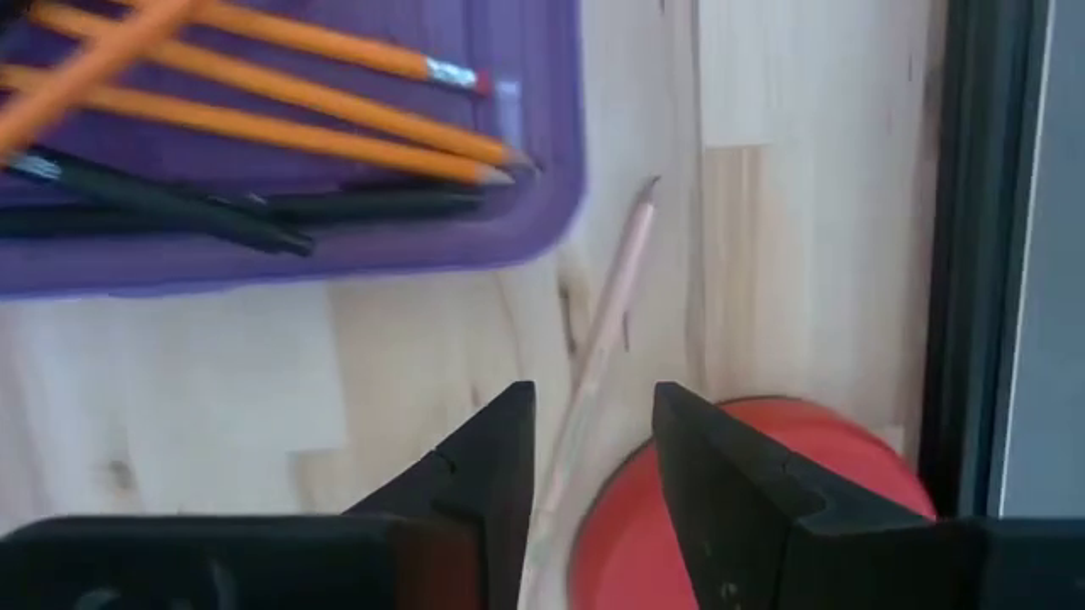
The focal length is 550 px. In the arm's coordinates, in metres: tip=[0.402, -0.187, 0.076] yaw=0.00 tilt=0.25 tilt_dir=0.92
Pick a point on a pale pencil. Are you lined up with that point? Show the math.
Pale pencil: at (612, 297)
Going straight down, the gripper lands at: (539, 324)
Gap right in the picture ≈ 0.027 m
Gap up in the picture ≈ 0.009 m
Picture right, in the arm's axes = (cos(yaw), sin(yaw)) = (cos(0.00), sin(0.00)) = (1.000, 0.000)
Picture up, in the arm's axes = (-sin(yaw), cos(yaw)) = (0.000, 1.000)
Move = gap right × picture right + gap up × picture up = 0.027 × (1.000, 0.000) + 0.009 × (0.000, 1.000) = (0.027, 0.009) m
Goal = tip + move = (0.402, -0.187) + (0.027, 0.009) = (0.429, -0.178) m
Distance to move = √(0.027² + 0.009²) = 0.028 m
Lined up (within 0.02 m)? 0.028 ≥ 0.02, so no
